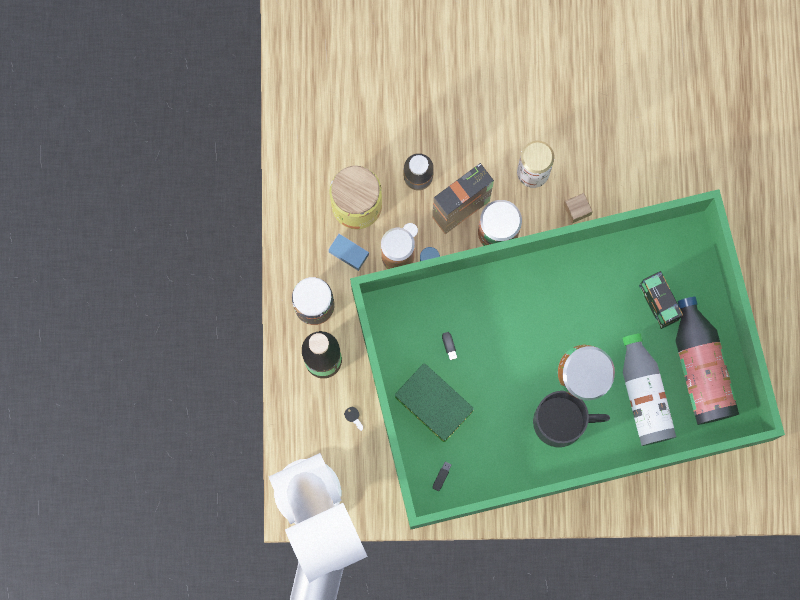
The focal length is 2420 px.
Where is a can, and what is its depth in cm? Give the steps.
Pixel: (499, 222)
Edges: (479, 225), (520, 215)
Size in the image = sqrt((520 - 479)^2 + (225 - 215)^2) = 42 px
Real size: about 6.8 cm
Distance from the camera = focal length * real size / size in the image = 2420 * 6.8 / 42 = 391.8 cm
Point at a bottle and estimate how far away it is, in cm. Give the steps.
Pixel: (646, 393)
Edges: (631, 335), (659, 441)
Size in the image = sqrt((659 - 631)^2 + (441 - 335)^2) = 110 px
Real size: about 17.6 cm
Distance from the camera = focal length * real size / size in the image = 2420 * 17.6 / 110 = 387.2 cm
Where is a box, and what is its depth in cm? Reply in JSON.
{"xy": [462, 198], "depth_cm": 374.4}
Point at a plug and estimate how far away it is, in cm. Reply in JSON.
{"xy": [441, 476], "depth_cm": 386.0}
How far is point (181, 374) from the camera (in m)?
4.744
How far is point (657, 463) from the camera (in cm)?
375.4
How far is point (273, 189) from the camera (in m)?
3.935
